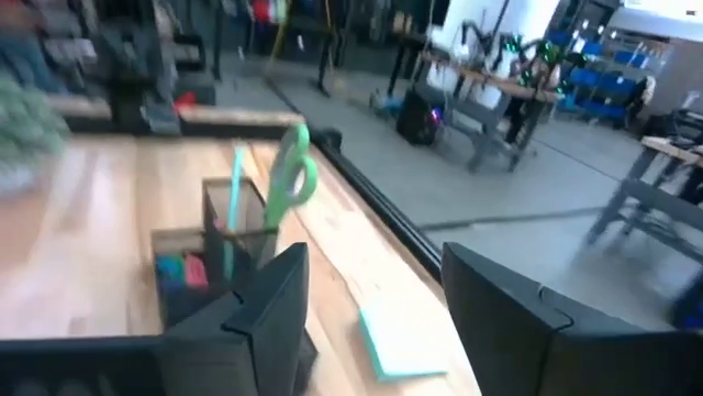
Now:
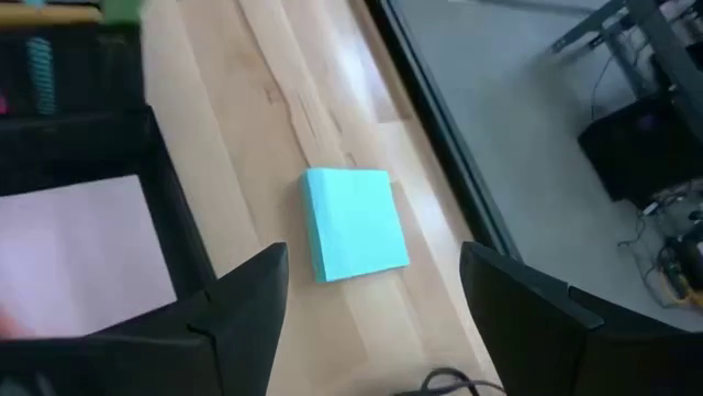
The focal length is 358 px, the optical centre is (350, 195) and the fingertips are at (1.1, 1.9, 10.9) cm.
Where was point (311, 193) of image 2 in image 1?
[365, 325]
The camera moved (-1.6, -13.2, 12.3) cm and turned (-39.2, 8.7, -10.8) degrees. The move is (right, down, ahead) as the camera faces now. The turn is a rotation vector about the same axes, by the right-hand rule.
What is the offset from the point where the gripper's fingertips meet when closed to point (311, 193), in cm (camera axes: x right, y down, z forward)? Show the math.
Match in image 1: (365, 325)
Lens distortion: small
Corrected for the turn = (365, 325) rotated by (39.2, -8.7, 10.8) degrees = (308, 66)
Shift in y = 66 − 193 = -127 px
Pixels from centre = 66 − 195 = -129 px
Depth = (focal length × move down − pixels from centre × move ahead) / shift = (358 × (-13.2) − (-129) × 12.3) / (-127) = (-4725.6 − (-1586.7)) / (-127) = -3138.9 / (-127) = 24.7 cm
Right of the camera = (x − centre x) × depth / focal length = (311 − 350) × 24.7 / 358 = -2.7 cm
Down from the camera = (y − centre y) × depth / focal length = (193 − 195) × 24.7 / 358 = -0.1 cm
Offset = (right, down, depth) − fingertips = (-2.7, -0.1, 24.7) − (1.1, 1.9, 10.9) = (-3.8, -2.0, 13.8) cm
Between the fingers? no
